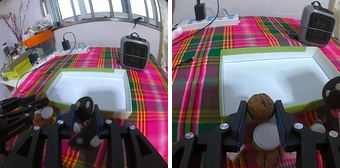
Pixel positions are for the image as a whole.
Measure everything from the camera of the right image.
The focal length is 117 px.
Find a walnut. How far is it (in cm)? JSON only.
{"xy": [260, 109], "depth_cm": 10.5}
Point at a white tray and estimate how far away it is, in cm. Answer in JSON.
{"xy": [321, 61], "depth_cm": 26.7}
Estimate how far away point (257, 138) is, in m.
0.12
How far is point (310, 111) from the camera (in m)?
0.19
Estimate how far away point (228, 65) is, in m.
0.25
